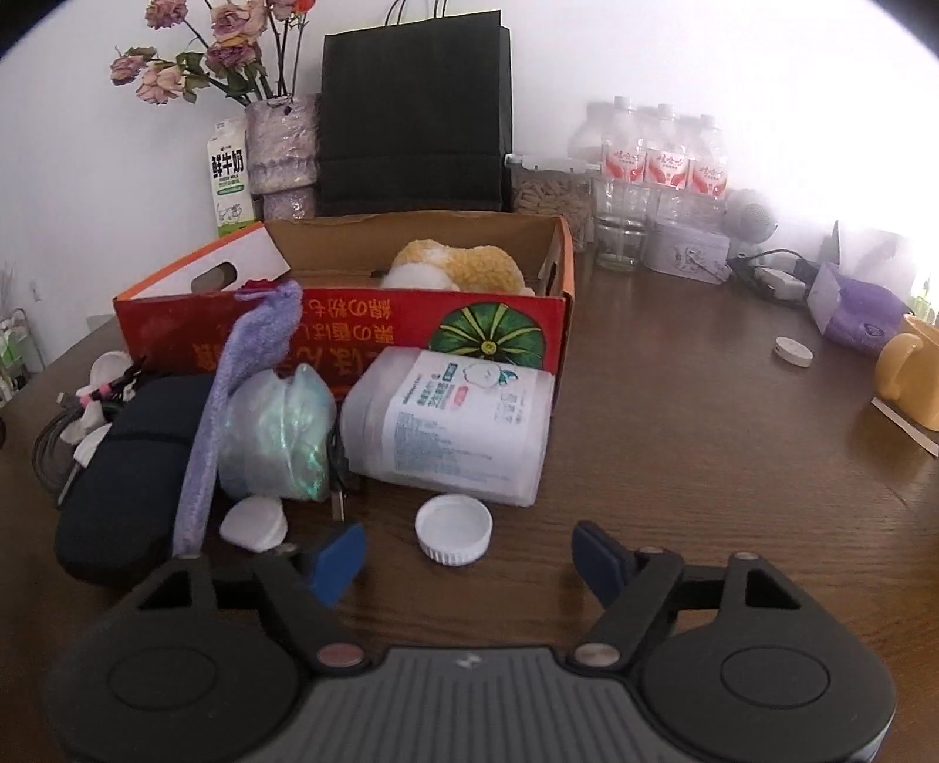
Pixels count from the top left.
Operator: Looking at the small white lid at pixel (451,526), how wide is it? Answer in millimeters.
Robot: 30 mm.
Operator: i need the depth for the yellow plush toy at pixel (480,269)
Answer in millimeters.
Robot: 312 mm.
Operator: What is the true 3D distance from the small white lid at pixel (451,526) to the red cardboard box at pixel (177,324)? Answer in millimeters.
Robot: 229 mm.
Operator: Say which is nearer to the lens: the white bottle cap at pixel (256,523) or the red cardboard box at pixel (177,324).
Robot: The white bottle cap.
